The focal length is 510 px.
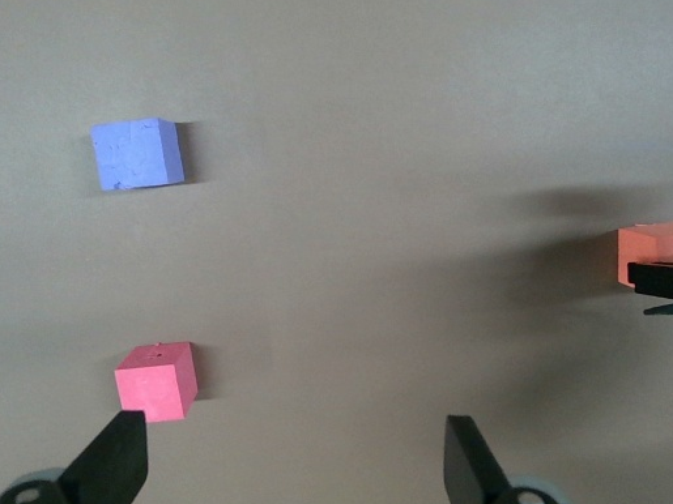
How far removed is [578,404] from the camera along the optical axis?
57.6 centimetres

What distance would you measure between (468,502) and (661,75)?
0.539 m

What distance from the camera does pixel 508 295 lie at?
1.798ft

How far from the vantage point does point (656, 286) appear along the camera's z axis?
0.449 meters

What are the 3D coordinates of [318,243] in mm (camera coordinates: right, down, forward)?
(-19, -9, 530)

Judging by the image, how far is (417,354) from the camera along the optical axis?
557 mm

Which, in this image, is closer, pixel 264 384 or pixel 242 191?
pixel 242 191

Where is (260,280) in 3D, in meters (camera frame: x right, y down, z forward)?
(-0.080, 0.030, 0.535)

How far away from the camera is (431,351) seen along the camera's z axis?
1.828 feet

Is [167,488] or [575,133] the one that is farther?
[167,488]

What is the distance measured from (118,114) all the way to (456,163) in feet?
1.125

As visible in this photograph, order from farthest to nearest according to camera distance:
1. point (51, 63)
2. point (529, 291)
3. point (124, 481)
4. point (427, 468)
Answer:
point (427, 468)
point (529, 291)
point (51, 63)
point (124, 481)

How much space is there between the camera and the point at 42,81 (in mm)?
487

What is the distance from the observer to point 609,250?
0.543 meters

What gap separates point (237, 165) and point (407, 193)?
0.576ft

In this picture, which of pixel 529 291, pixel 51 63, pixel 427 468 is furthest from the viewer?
pixel 427 468

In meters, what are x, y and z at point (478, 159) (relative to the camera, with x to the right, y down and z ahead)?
(0.145, -0.094, 0.519)

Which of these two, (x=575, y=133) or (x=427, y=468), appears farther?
(x=427, y=468)

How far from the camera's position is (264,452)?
0.574 meters

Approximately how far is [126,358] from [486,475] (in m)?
0.472

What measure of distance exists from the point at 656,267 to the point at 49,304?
599 millimetres

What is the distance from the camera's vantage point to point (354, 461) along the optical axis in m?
0.580

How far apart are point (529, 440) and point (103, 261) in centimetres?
51.3
